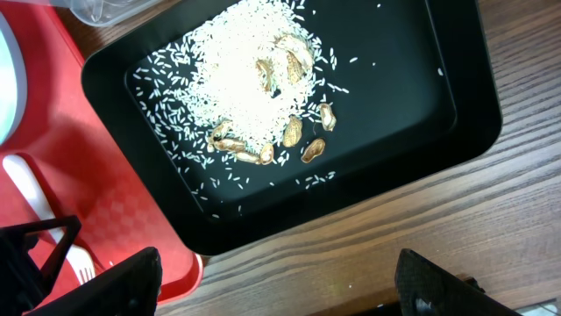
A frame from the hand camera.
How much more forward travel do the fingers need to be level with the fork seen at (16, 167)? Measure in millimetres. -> 165 millimetres
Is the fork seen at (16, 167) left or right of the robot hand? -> Left
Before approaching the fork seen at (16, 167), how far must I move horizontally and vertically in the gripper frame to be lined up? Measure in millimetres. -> 248 millimetres to the left, then 48 millimetres down
